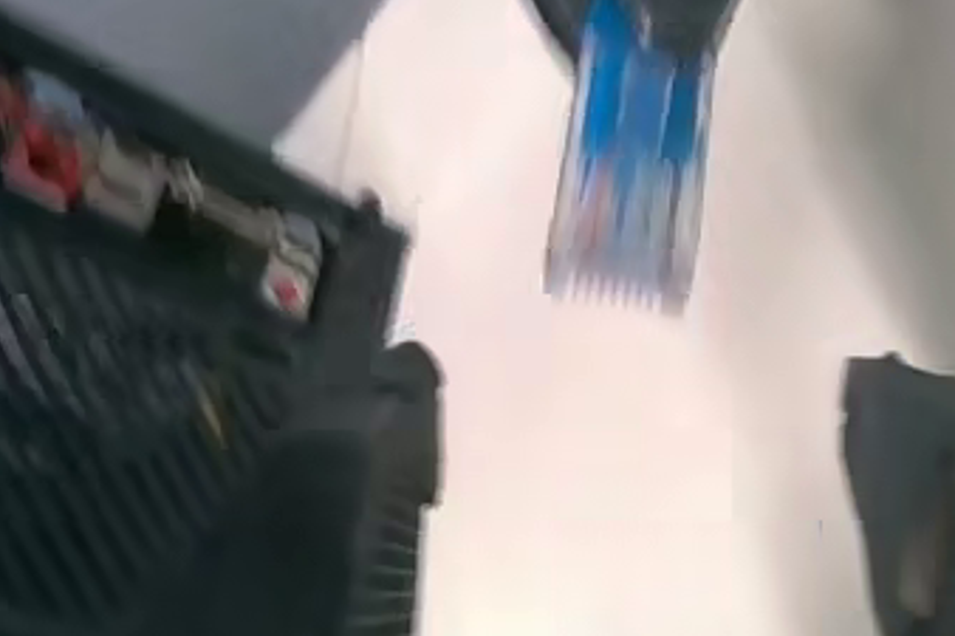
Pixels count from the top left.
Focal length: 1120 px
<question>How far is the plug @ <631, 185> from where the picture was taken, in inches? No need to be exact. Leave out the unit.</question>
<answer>3</answer>
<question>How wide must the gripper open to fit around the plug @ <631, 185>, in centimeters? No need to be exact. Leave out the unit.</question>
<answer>1</answer>
